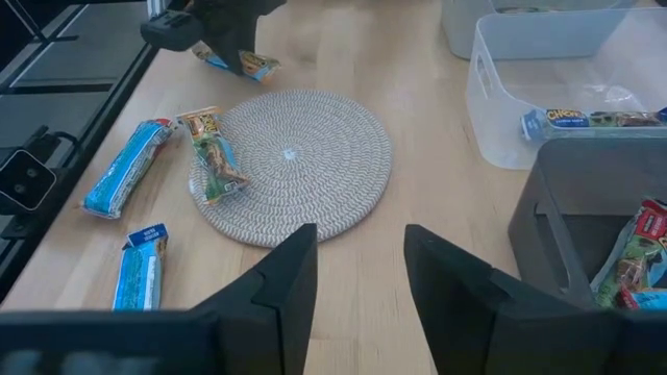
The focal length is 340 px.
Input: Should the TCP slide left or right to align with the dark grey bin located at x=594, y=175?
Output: Right.
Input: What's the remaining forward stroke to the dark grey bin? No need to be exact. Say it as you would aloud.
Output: Fourteen centimetres.
